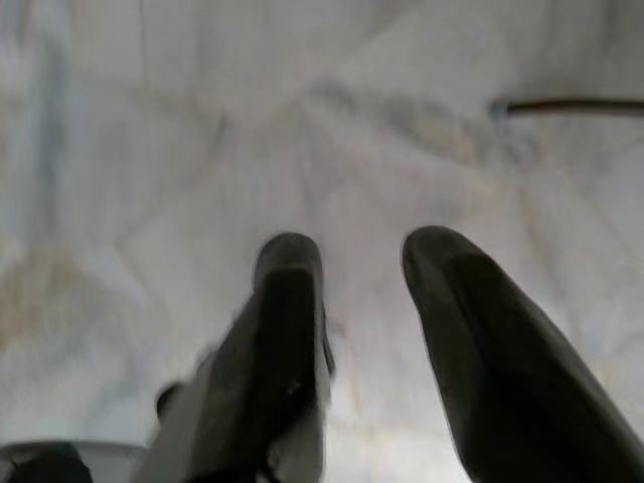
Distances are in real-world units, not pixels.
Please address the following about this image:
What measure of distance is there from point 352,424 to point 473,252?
0.612 meters

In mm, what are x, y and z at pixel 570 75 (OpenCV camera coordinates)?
(406, -268, 658)

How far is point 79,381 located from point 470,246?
74.3cm

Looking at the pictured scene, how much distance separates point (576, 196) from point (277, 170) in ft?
1.516

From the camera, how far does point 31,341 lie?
0.656m

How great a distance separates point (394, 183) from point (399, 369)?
0.941 ft

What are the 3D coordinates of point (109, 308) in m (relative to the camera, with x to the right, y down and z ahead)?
(-0.346, 0.113, 0.649)

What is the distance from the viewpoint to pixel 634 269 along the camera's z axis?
1.985 ft

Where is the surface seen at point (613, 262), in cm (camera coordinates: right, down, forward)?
(43.9, 3.6, 60.7)

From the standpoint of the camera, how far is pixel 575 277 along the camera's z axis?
60.9cm

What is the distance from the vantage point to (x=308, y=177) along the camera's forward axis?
0.635 meters

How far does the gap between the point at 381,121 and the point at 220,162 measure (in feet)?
0.864

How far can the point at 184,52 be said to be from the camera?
659 mm

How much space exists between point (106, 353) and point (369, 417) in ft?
1.419

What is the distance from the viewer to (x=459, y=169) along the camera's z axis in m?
0.621

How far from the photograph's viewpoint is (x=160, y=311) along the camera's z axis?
64.3 centimetres

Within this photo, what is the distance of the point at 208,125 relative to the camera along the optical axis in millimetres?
648

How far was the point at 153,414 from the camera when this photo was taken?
0.641 m
